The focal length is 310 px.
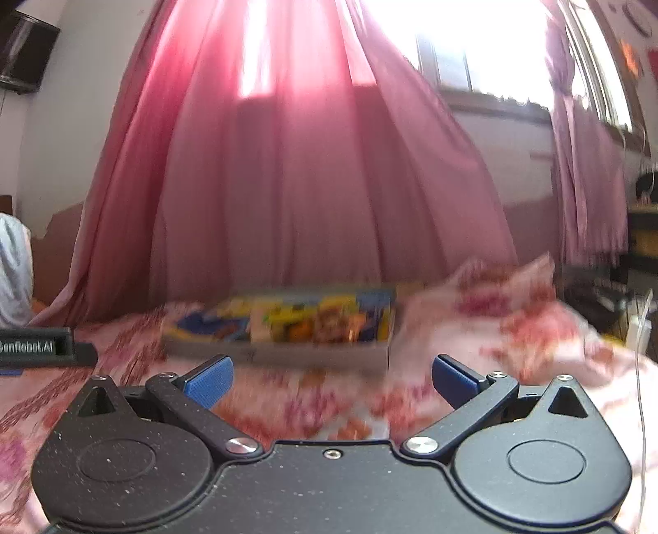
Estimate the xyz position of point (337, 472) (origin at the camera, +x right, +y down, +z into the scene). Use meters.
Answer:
(0.001, 0.035, 0.050)

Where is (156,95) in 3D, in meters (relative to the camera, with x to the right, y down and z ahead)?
(-0.423, -0.455, 0.547)

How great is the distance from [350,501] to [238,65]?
918mm

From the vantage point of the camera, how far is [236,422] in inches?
13.34

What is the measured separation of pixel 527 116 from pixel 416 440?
0.93 meters

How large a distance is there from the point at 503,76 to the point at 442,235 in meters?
0.62

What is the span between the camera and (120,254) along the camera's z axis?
2.090 feet

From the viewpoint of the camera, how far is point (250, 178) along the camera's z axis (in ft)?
2.37

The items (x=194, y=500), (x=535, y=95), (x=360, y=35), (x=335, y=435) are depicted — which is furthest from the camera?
(x=535, y=95)

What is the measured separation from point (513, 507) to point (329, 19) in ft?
2.89

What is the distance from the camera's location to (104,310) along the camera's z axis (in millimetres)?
648

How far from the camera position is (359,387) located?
35.5cm

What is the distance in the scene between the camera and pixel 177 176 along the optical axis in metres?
0.61

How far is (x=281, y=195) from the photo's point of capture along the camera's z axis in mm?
704

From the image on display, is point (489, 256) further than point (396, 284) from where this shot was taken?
No

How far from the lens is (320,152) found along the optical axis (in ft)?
2.15

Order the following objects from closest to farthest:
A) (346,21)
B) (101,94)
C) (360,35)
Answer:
(360,35), (346,21), (101,94)

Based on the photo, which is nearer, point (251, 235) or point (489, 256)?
point (489, 256)

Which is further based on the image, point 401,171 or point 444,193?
point 401,171

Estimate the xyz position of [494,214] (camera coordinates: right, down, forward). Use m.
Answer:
(0.299, -0.128, 0.501)

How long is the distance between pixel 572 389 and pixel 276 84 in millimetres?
824

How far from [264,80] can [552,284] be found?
2.748 feet

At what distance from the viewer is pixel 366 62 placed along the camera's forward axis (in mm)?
648
